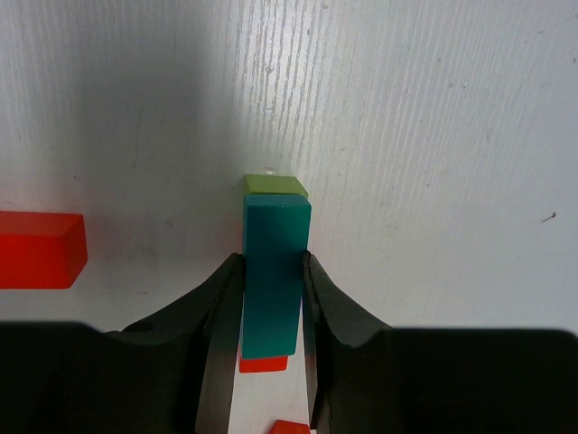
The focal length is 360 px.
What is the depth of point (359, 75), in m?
0.16
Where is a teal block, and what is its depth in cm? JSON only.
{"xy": [275, 219], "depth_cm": 13.8}
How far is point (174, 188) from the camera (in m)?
0.16
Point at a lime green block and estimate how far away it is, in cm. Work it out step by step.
Pixel: (257, 184)
Edge pixels: (245, 183), (303, 187)
Span in the image = √((303 − 245)² + (187 − 183)²) = 58 px
Actual span ≈ 2.6 cm
Distance = focal length × actual span / span in the image = 360 × 2.6 / 58 = 16.1 cm
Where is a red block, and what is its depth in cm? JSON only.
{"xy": [42, 244], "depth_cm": 13.8}
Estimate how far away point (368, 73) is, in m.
0.16
